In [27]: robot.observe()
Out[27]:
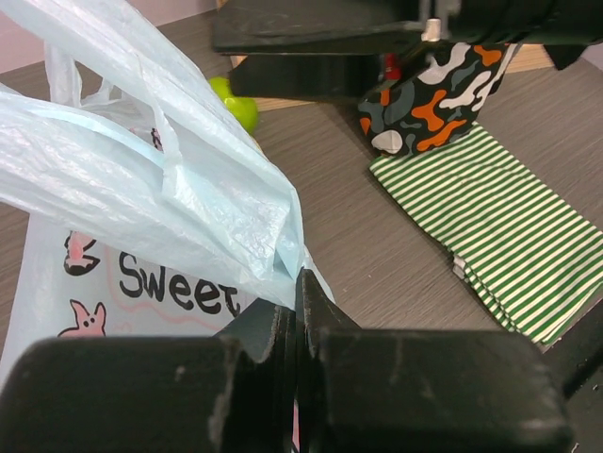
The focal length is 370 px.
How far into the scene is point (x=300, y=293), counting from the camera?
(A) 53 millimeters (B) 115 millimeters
(B)
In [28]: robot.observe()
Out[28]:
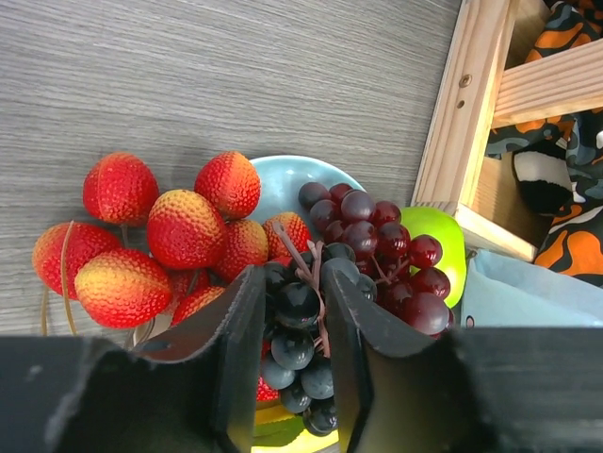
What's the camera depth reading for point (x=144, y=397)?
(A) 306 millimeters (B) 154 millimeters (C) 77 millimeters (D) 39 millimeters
(D)
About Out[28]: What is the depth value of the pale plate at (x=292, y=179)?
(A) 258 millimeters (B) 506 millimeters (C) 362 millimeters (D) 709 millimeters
(A)
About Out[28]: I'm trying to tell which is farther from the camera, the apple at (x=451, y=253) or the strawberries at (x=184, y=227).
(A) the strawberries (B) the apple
(B)
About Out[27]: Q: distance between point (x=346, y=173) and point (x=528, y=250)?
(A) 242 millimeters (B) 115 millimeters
(A)
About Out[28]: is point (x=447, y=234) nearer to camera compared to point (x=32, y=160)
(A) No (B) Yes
(A)
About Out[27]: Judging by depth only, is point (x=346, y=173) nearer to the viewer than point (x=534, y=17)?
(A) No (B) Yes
(A)
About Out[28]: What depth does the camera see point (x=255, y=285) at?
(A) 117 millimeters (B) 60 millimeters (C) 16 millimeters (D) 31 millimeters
(A)
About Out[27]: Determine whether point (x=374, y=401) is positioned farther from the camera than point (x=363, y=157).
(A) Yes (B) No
(B)
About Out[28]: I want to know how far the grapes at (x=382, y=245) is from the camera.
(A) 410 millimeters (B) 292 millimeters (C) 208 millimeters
(C)
